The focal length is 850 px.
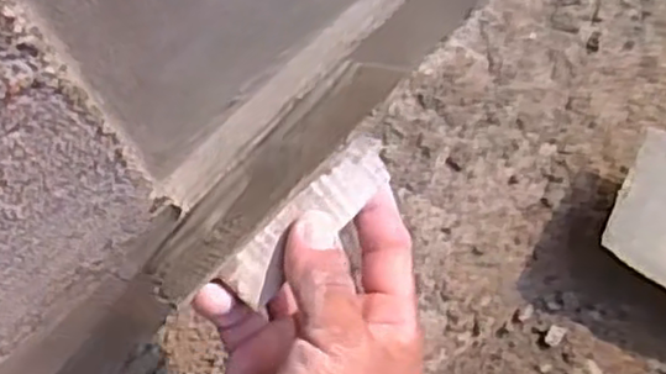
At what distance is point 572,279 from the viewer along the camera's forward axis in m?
0.514

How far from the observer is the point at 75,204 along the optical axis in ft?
0.788

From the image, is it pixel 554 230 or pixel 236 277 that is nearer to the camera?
pixel 236 277

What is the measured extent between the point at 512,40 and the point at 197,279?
0.977 feet

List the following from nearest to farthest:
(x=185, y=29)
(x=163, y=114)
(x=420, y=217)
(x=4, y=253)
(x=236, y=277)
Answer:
(x=4, y=253) < (x=185, y=29) < (x=163, y=114) < (x=236, y=277) < (x=420, y=217)

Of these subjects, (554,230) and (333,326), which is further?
(554,230)

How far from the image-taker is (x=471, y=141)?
51.2 centimetres

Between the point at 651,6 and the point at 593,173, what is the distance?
10.8 centimetres

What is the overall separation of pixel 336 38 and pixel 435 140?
0.536 feet

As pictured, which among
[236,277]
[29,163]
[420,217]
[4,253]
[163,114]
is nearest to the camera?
[29,163]

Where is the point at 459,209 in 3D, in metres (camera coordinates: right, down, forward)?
(0.075, 0.013, 0.509)

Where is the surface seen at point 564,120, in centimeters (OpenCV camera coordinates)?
(13.9, -4.0, 52.0)

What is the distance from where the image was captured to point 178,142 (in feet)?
1.042

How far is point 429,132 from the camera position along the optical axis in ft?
1.662

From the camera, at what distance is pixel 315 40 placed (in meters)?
0.357

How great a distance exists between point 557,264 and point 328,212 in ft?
0.776

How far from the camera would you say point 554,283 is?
514 millimetres

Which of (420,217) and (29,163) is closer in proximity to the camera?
(29,163)

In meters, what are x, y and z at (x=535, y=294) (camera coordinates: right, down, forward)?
(0.121, 0.065, 0.514)

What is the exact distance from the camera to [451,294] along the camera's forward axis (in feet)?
1.656

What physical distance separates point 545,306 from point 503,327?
0.029 metres

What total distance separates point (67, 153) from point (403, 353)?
0.518 feet

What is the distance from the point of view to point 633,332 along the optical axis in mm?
515
